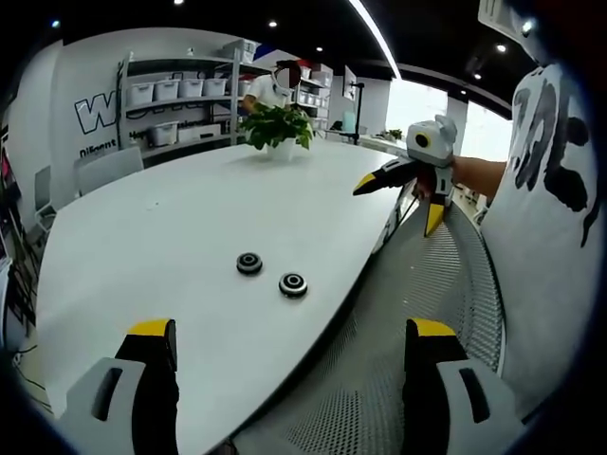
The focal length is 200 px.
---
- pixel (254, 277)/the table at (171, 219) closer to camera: pixel (254, 277)
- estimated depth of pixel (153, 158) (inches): 77.9
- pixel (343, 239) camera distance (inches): 17.3
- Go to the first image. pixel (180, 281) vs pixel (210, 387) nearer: pixel (210, 387)
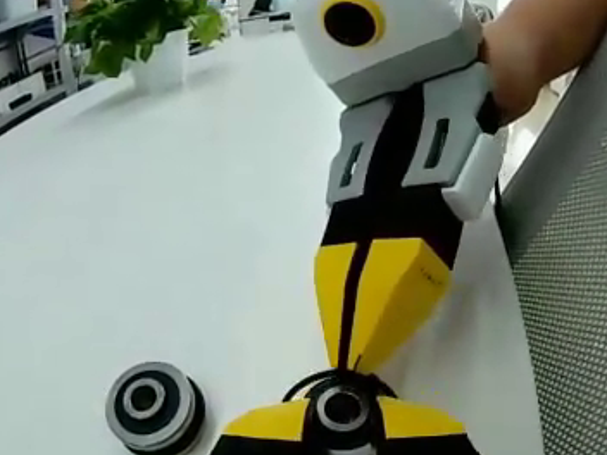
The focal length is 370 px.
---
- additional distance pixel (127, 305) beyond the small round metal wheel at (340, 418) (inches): 3.2
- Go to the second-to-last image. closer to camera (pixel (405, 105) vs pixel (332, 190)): pixel (332, 190)
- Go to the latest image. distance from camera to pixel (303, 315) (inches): 7.2
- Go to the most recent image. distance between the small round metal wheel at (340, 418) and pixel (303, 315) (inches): 2.7
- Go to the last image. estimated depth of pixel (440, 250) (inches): 4.7
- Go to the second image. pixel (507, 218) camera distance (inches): 9.7
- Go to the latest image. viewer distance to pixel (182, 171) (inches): 13.7
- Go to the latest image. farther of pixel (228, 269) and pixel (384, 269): pixel (228, 269)
